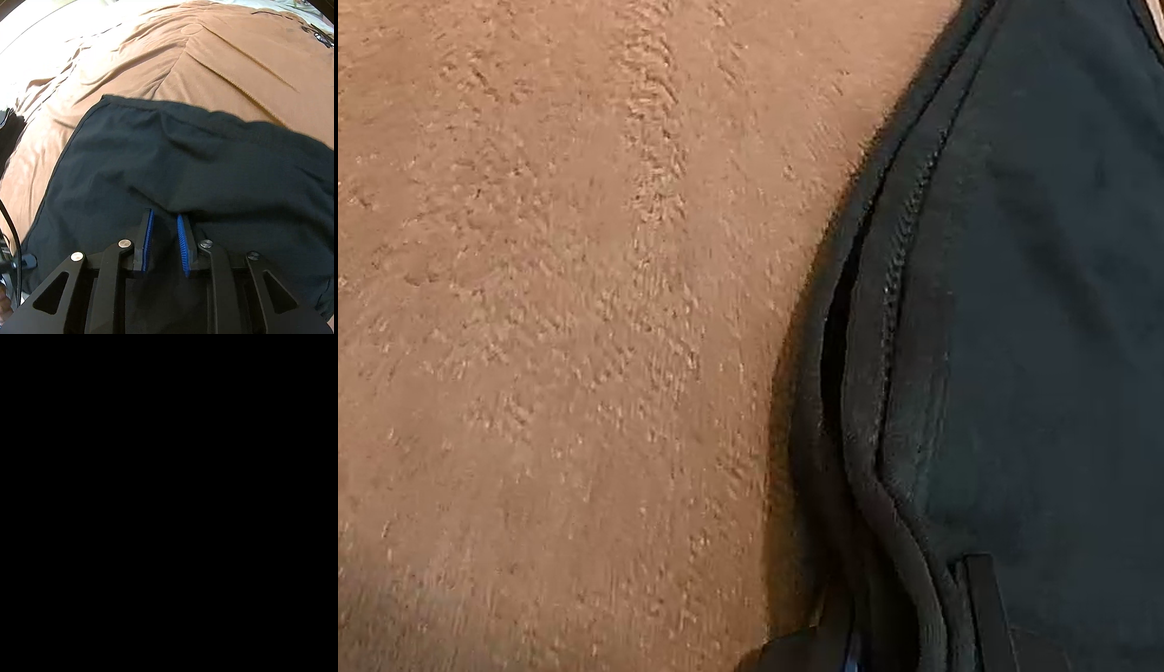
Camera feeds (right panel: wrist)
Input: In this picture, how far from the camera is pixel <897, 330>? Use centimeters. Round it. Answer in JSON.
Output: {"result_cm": 13}
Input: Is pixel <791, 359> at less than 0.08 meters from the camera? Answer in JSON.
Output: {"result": false}
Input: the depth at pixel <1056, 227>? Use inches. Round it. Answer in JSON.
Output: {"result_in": 7}
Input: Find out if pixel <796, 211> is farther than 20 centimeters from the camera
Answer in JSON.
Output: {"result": false}
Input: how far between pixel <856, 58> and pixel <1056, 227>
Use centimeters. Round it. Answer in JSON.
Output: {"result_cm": 7}
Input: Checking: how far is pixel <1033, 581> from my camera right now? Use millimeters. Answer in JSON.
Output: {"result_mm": 145}
